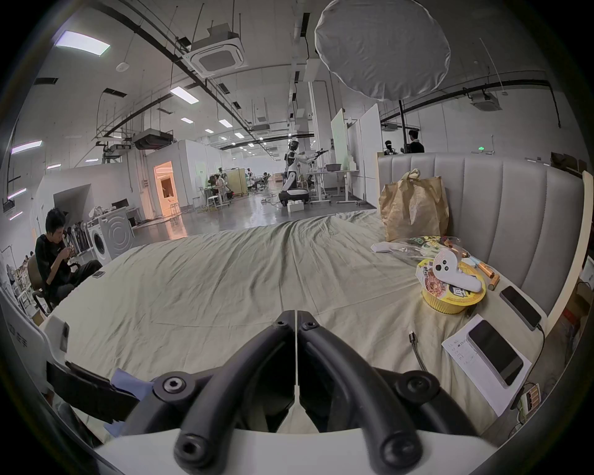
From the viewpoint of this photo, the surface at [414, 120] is 5.71 meters away.
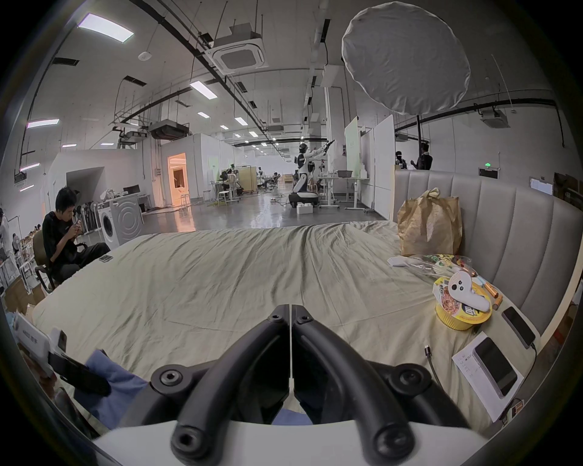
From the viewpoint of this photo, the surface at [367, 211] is 3.46 meters away.
